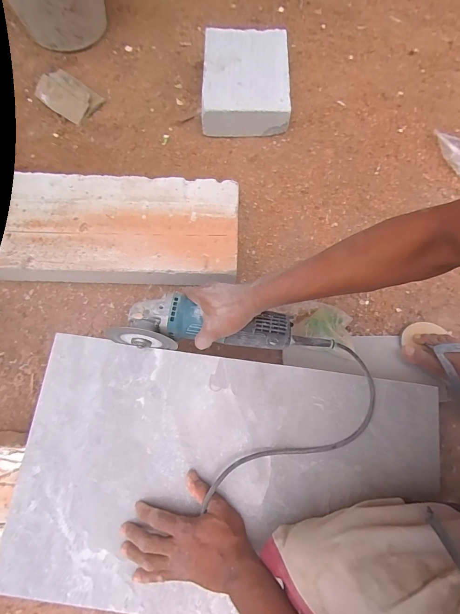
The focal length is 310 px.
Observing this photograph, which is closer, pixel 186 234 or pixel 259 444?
pixel 259 444

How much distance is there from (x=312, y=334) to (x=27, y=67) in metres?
0.94

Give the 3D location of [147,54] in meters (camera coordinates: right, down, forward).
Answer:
(-0.219, -0.674, 0.833)

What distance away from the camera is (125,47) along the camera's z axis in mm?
820

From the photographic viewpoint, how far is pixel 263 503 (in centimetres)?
43.9

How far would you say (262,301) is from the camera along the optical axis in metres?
0.40

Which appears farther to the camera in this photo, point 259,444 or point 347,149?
point 347,149

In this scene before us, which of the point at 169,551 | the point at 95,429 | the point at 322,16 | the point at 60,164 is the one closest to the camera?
the point at 169,551

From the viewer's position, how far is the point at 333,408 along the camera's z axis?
0.47 metres

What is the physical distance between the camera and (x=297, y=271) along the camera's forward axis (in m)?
0.40

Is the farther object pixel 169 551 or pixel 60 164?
pixel 60 164

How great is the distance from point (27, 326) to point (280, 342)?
48.5cm

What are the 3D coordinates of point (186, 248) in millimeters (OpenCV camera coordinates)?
(-79, -106, 568)

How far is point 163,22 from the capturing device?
0.85 m

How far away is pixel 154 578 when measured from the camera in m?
0.41

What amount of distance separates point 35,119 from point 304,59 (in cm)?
68.9

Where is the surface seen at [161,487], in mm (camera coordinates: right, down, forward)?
(-97, 255, 442)

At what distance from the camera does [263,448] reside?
455 mm

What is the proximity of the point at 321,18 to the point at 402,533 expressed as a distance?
3.888 ft

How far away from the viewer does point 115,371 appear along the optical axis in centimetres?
47.5

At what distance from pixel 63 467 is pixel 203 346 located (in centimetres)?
26.1

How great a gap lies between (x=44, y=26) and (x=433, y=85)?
963mm

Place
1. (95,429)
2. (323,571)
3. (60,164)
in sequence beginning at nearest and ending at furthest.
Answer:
(323,571)
(95,429)
(60,164)
